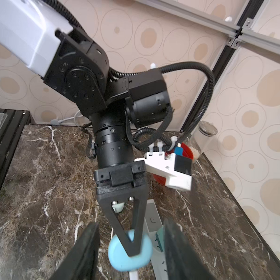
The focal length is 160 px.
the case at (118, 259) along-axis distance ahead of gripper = 48 mm
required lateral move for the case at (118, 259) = left
